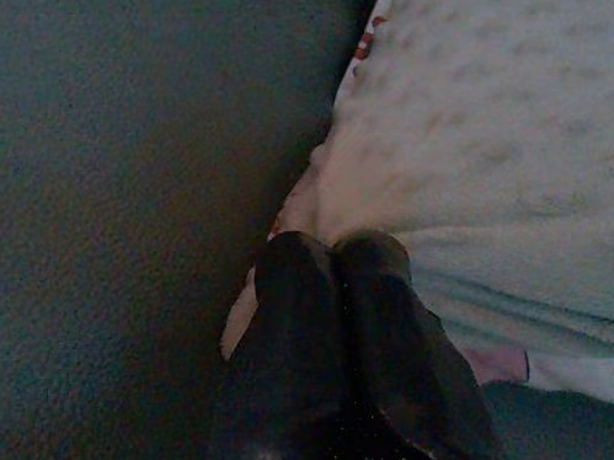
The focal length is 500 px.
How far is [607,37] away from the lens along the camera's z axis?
0.133 metres

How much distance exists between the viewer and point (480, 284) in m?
0.099

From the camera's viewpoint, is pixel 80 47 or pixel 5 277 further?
pixel 80 47

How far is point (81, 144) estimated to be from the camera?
113 millimetres

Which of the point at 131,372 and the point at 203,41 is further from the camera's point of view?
the point at 203,41

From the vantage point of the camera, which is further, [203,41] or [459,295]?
[203,41]

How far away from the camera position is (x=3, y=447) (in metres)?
0.088

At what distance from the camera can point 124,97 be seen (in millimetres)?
123

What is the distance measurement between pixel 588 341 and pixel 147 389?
92 millimetres

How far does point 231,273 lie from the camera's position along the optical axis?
126 millimetres

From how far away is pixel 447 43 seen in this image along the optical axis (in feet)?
0.512

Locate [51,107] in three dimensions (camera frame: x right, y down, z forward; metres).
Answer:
(-0.058, -0.028, 0.111)

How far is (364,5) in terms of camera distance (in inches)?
7.43

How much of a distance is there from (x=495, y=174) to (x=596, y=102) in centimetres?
3.4

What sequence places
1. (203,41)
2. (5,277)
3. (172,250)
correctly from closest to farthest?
(5,277), (172,250), (203,41)

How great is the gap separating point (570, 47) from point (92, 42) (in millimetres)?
124

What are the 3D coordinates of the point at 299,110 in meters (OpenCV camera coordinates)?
(-0.002, -0.037, 0.153)

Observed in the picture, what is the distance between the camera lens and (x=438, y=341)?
0.222 feet

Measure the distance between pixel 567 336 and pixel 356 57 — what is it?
0.120 meters

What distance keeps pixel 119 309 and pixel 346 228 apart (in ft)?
0.174

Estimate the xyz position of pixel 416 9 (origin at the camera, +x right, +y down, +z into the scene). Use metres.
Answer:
(0.039, -0.079, 0.179)

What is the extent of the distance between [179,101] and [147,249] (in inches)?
1.70

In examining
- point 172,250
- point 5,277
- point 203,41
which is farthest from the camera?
point 203,41
